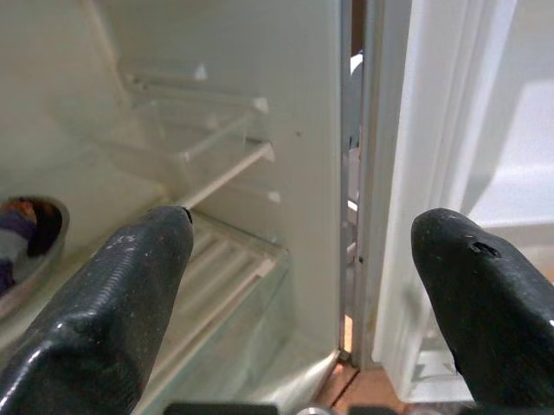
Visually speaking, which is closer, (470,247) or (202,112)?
(470,247)

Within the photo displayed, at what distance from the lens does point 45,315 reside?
60mm

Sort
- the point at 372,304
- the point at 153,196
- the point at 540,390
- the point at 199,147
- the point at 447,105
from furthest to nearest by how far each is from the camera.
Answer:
the point at 153,196
the point at 372,304
the point at 199,147
the point at 447,105
the point at 540,390

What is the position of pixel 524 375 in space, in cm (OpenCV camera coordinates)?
(4.3, 3.0, 6.2)

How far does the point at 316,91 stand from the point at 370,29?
7.4cm

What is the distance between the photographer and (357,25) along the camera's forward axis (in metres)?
0.29

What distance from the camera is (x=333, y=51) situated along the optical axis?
0.31m

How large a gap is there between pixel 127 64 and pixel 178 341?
0.36 meters

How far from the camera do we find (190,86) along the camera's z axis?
42.9 cm

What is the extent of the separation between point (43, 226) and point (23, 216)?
0.079 ft

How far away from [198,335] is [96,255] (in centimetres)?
36.7

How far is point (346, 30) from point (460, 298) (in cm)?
27.8

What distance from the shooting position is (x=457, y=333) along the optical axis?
0.08 metres

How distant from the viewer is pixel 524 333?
61mm

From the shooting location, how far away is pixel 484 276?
71 mm

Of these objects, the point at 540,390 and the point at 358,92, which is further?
the point at 358,92

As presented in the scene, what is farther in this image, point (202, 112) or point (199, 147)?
point (202, 112)

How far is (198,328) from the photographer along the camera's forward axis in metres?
0.40

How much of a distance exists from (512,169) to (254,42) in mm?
281

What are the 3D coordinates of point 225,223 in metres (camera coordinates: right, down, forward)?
(-0.086, 0.028, 0.556)

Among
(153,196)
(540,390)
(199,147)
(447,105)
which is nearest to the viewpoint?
(540,390)

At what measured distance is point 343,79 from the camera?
0.33 metres

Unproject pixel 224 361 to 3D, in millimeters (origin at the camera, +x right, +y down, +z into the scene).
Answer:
(-75, 208, 472)
